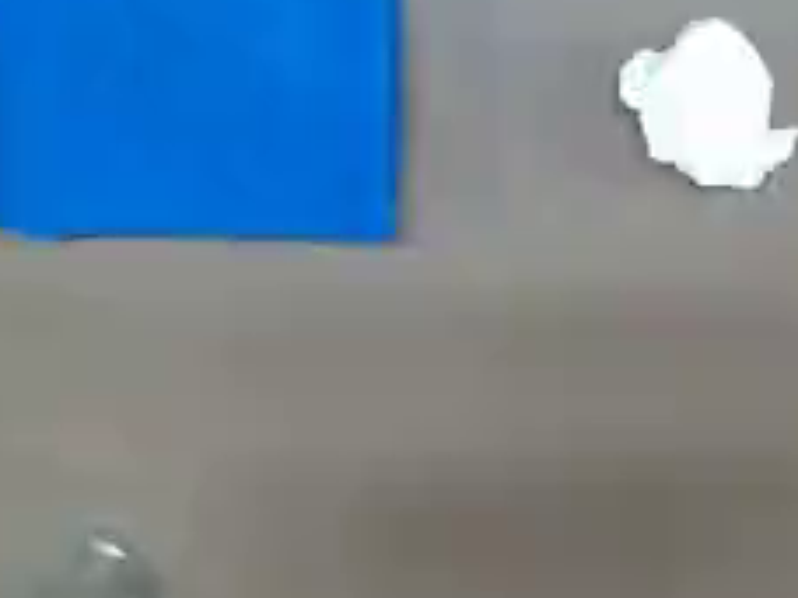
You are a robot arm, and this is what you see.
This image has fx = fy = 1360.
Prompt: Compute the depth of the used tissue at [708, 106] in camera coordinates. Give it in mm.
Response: It's about 585 millimetres away.

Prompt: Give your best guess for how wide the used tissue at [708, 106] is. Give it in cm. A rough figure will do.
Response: Just about 6 centimetres.

